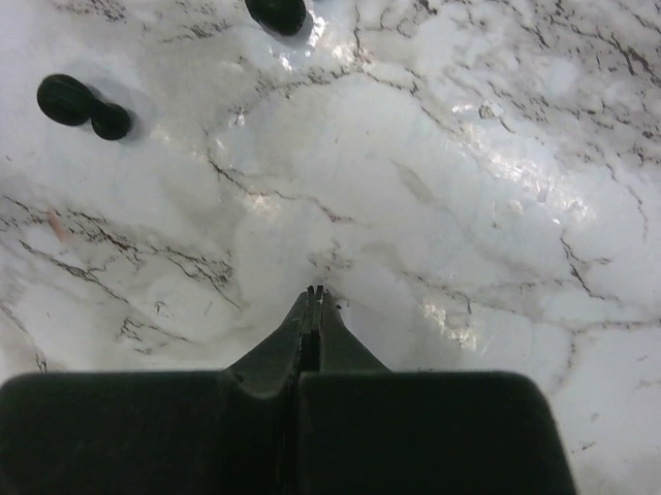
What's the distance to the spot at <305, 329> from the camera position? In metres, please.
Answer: 0.107 metres
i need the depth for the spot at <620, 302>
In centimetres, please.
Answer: 14.3 centimetres
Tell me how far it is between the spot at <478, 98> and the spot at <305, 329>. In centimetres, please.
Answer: 9.1 centimetres
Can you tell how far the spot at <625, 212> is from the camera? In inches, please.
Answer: 5.3 inches
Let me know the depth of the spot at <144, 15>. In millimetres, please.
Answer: 131 millimetres
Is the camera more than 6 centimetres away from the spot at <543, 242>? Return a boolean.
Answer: true
